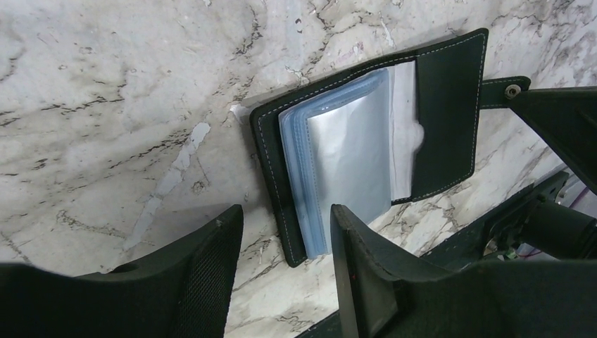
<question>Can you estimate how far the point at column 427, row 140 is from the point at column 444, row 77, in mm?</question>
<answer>39 millimetres</answer>
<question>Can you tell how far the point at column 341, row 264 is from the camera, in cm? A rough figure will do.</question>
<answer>The point at column 341, row 264 sits about 11 centimetres away.</answer>
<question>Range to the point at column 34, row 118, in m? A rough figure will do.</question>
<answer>Depth: 0.10 metres.</answer>
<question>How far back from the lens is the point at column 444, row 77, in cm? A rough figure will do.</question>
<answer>18 centimetres, roughly.</answer>
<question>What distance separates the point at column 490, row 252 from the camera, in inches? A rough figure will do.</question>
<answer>It's about 14 inches away.</answer>
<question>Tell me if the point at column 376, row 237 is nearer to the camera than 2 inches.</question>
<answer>no</answer>
